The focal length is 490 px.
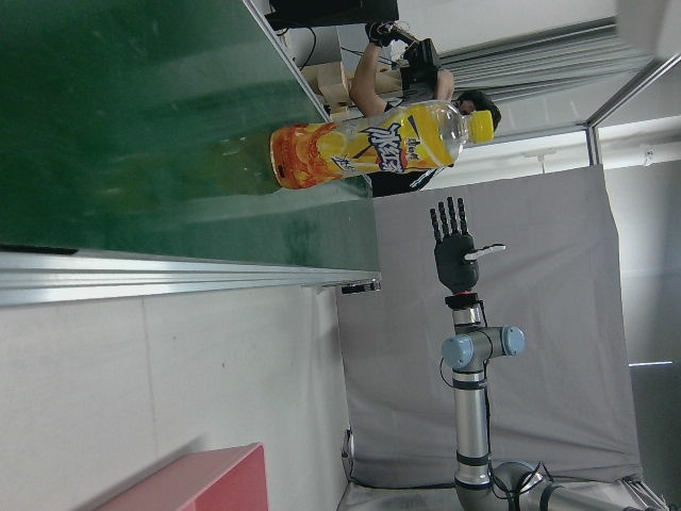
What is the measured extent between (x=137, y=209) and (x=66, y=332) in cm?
28.8

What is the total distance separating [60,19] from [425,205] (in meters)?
1.514

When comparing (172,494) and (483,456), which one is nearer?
(172,494)

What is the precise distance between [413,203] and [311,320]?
0.582m

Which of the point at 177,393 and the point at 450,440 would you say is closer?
the point at 177,393

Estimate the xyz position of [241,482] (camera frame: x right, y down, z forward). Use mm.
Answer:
(-130, 294, 633)

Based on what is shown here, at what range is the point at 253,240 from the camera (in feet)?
1.380

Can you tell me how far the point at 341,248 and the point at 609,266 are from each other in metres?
1.120

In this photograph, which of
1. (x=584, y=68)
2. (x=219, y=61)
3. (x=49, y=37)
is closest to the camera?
(x=49, y=37)

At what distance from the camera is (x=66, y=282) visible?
0.649 ft

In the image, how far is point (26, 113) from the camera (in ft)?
0.606

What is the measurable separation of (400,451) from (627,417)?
72.7 centimetres

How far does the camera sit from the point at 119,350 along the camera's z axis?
54.2cm

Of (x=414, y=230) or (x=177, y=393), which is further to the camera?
(x=414, y=230)

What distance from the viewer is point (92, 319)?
1.663 ft

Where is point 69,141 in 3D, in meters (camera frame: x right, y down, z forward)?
(-0.114, -0.048, 0.206)

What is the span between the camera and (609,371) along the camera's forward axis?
1565 mm

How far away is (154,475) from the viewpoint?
57.0 centimetres

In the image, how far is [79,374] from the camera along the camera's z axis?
1.571ft

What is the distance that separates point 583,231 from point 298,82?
126.5cm

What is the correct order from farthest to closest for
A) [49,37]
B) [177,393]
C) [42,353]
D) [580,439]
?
[580,439]
[177,393]
[42,353]
[49,37]

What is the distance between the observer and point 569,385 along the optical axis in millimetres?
1576

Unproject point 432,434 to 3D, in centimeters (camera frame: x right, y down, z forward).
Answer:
(30.0, 59.8, 163.3)
